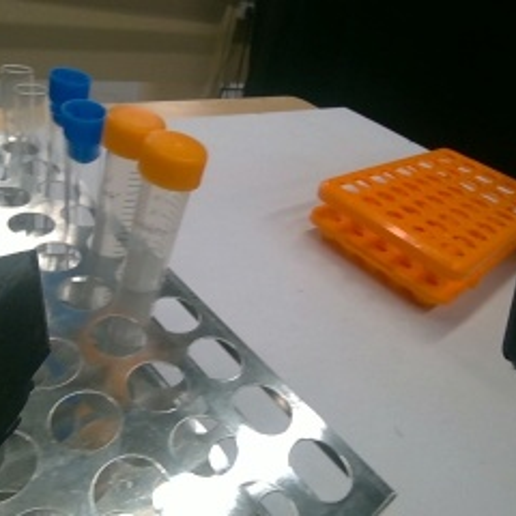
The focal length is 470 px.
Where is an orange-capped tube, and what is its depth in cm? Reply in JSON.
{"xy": [173, 153], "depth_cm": 14.2}
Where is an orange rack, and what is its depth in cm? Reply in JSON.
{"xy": [426, 216], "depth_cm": 35.2}
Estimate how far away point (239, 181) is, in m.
0.440
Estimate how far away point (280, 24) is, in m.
1.468
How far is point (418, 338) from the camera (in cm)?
31.0
